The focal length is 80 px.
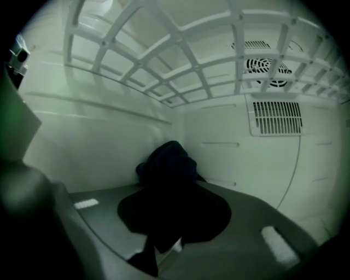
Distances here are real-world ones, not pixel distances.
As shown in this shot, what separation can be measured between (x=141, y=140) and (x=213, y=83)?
10.2cm

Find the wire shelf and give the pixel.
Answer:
(180, 71)

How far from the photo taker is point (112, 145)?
6.3 centimetres

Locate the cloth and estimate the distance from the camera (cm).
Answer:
(166, 164), 9.9 cm

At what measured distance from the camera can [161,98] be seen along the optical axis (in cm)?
11.1

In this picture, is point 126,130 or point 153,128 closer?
point 126,130

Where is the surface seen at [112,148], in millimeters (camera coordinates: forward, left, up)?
(64, 59, -9)

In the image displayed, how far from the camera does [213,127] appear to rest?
0.124m

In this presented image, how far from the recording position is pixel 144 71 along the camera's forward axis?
0.090 m

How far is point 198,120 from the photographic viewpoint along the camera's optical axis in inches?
5.35

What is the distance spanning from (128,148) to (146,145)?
2.3 cm

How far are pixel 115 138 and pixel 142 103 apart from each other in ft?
0.170

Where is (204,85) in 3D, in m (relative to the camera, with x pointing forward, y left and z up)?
(0.078, -0.030, 0.057)

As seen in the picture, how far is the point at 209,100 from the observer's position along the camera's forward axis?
12.9cm

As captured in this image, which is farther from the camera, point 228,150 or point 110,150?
point 228,150

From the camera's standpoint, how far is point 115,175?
0.063m

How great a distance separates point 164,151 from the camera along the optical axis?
10.5 cm

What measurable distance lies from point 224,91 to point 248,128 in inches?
2.68

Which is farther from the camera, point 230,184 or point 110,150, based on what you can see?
point 230,184

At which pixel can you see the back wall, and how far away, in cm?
[229,158], 10.8 cm

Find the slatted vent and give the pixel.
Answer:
[277, 118]
